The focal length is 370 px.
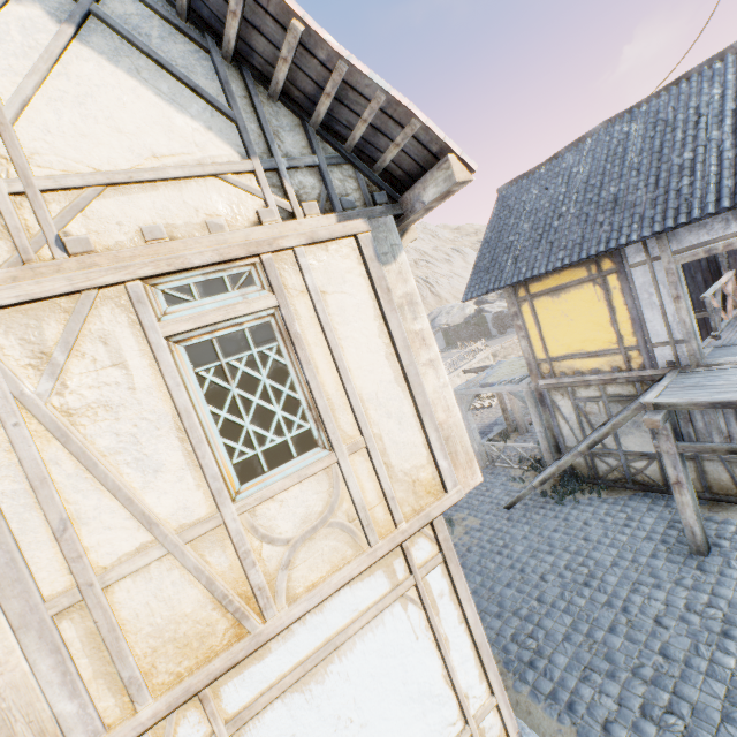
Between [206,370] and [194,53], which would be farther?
[194,53]

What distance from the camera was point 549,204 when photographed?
978 cm

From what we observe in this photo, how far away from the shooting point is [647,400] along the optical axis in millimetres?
6715

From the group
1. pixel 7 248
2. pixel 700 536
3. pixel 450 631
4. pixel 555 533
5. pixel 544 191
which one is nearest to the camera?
pixel 7 248

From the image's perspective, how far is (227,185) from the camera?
313cm

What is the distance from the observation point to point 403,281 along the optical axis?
3791 mm

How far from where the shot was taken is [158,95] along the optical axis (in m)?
2.93

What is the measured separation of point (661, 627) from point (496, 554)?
3.32m

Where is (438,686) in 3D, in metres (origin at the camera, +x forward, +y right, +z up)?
(3.79, 0.72, -3.28)

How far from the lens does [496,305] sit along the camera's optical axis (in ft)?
161

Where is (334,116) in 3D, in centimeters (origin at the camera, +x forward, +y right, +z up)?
(340, -31, 232)

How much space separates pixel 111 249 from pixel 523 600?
8619 mm

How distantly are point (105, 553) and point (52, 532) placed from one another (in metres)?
0.34

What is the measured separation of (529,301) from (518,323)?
2.34 ft

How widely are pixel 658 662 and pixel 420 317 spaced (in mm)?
6276

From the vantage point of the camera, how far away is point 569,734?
4.95 m

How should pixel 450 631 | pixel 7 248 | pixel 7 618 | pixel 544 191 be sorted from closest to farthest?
pixel 7 618 < pixel 7 248 < pixel 450 631 < pixel 544 191

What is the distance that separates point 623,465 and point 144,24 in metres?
11.5

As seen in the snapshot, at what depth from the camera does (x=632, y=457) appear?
9.02 meters

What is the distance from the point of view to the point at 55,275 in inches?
94.7

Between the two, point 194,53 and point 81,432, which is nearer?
point 81,432

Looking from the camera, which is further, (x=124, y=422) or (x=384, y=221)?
(x=384, y=221)

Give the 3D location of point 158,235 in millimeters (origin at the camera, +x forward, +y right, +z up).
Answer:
(2801, -1597, 1011)
